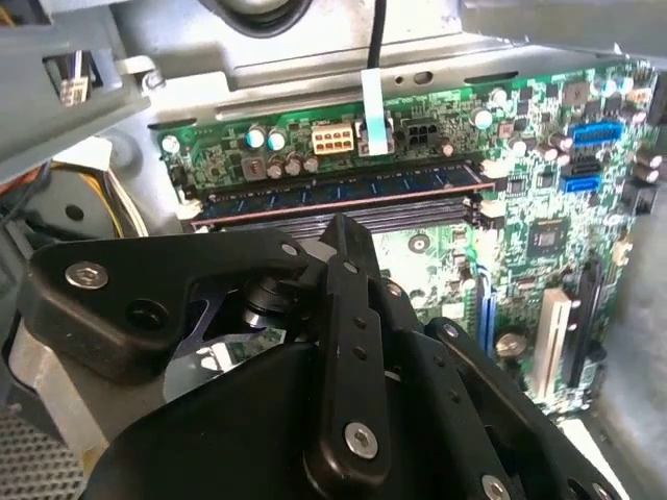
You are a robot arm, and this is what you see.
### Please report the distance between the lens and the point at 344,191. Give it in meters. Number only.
0.190

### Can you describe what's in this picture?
A black robotic gripper is held over a green computer motherboard inside a metal case, with a memory module and various connectors and slots in view.

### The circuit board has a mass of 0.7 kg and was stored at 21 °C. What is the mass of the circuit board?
The circuit board has a mass of 0.7 kg.

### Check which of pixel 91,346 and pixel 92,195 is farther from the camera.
pixel 92,195

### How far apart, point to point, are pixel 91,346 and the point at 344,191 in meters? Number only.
0.140

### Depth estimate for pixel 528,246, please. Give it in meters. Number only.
0.233

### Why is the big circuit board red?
It's green, not red.

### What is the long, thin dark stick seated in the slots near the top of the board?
A memory module

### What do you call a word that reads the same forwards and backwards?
A palindrome

